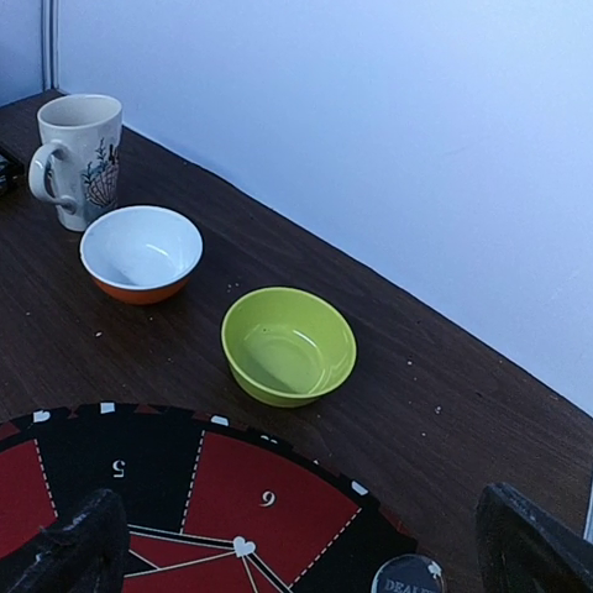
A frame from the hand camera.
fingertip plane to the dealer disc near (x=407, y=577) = 92 mm
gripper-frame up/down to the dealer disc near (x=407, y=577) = down 215 mm
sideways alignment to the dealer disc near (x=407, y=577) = right 83 mm
